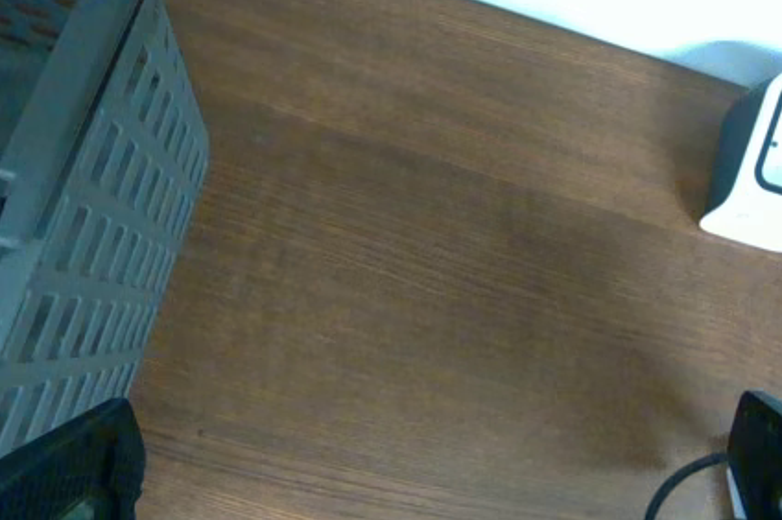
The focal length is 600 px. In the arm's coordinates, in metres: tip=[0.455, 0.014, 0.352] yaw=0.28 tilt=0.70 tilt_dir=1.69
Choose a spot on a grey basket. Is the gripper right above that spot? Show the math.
Grey basket: pixel (30, 142)
Where the gripper would land: (376, 376)
Offset right in the image ≈ -0.110 m
Offset up in the image ≈ 0.072 m
Image right, in the arm's axes = (cos(yaw), sin(yaw)) = (cos(0.28), sin(0.28)) = (0.961, 0.276)
Image up, in the arm's axes = (-sin(yaw), cos(yaw)) = (-0.276, 0.961)
Move = offset right · image right + offset up · image up = -0.110 · (0.961, 0.276) + 0.072 · (-0.276, 0.961) = (-0.126, 0.039) m
Target = tip + move = (0.455, 0.014) + (-0.126, 0.039) = (0.329, 0.053) m
Distance to move = √((-0.126)² + 0.039²) = 0.132 m
Lined up (within 0.02 m)? 0.132 ≥ 0.02, so no
